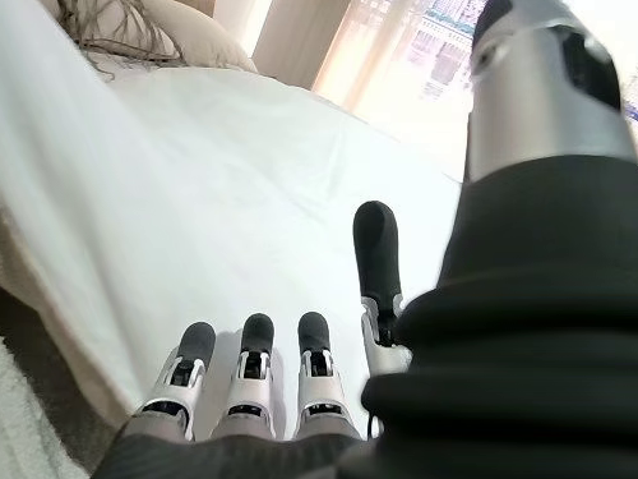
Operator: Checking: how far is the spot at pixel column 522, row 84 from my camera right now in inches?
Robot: 2.5
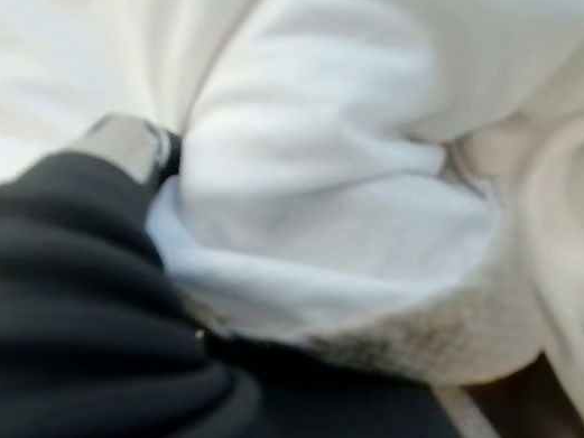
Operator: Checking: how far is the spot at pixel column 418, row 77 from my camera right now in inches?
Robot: 3.6
